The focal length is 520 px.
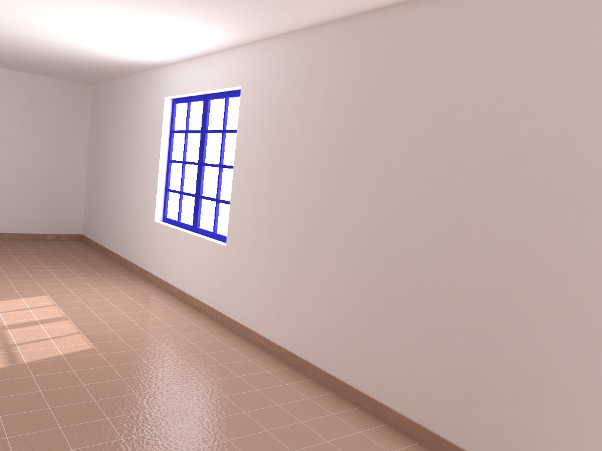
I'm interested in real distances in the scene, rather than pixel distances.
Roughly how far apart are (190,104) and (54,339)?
2.89 m

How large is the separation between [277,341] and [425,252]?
1605mm

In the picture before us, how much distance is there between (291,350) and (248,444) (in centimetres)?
123

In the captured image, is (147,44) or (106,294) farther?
(106,294)

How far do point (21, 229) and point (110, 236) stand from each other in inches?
66.3

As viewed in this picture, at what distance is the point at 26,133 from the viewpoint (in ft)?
25.7

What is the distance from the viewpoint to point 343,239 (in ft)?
11.4

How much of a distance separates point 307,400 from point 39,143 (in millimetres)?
6578

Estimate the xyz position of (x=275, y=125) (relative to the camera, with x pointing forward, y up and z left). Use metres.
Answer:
(4.15, 0.79, 0.20)

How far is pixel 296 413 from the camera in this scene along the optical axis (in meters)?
3.11

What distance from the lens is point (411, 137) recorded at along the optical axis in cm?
304

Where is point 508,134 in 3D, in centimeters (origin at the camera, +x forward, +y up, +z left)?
(254, 45, -101)

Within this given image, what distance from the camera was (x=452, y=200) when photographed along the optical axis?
2.80 metres

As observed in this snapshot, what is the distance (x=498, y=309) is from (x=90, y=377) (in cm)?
248

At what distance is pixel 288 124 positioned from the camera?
401cm

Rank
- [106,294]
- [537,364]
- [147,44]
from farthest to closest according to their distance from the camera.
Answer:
[106,294] > [147,44] > [537,364]

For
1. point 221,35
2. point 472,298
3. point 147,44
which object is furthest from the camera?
point 147,44

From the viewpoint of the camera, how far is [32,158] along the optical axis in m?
7.91

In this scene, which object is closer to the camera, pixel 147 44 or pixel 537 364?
pixel 537 364

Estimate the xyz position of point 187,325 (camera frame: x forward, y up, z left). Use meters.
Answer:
(4.59, -0.88, 1.00)

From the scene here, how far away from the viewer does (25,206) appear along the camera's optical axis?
7.95 metres

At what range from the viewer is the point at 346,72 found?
350 cm

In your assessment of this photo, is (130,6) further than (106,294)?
No
